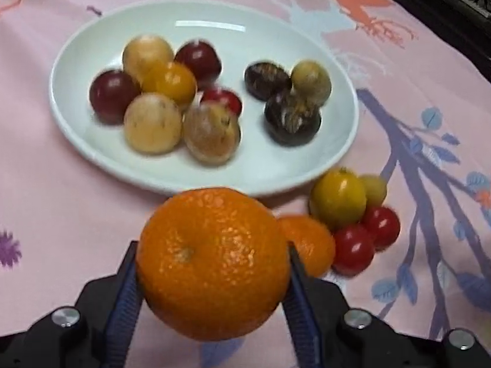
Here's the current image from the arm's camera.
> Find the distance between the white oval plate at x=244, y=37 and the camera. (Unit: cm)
The white oval plate at x=244, y=37 sits about 36.7 cm away.
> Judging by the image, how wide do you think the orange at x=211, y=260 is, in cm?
roughly 4.3 cm
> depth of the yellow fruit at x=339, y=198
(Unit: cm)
Close to 21.6 cm.
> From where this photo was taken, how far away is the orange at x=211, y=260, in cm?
8.9 cm or so.
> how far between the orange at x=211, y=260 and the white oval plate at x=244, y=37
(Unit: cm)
About 32.0 cm.
